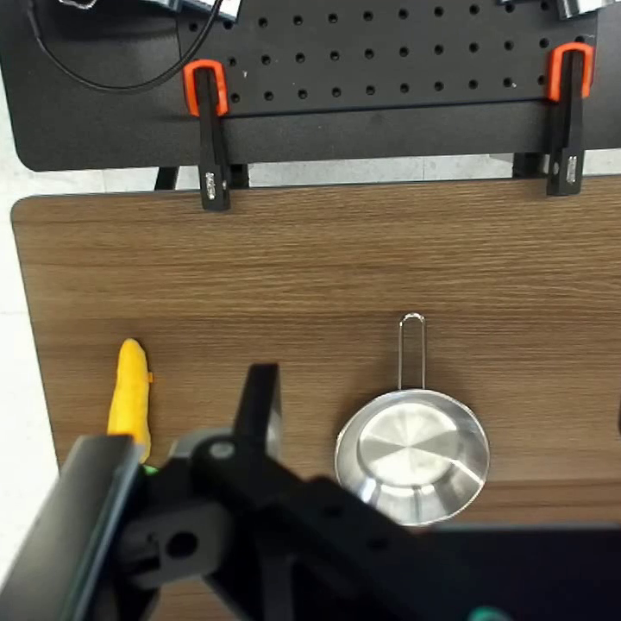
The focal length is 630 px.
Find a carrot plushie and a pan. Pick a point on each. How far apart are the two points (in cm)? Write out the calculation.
Carrot plushie: at (129, 397), depth ≈ 52.3 cm
Pan: at (410, 456), depth ≈ 58.4 cm
Offset in the image plane ≈ 24.7 cm
Depth offset = 58.4 - 52.3 = 6.1 cm
Distance = √(offset in the image plane² + depth offset²) = √(24.7² + 6.1²) = 25.4 cm
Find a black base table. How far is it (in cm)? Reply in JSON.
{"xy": [388, 130], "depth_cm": 47.7}
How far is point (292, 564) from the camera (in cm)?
9.1
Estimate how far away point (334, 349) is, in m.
0.550
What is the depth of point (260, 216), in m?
0.510
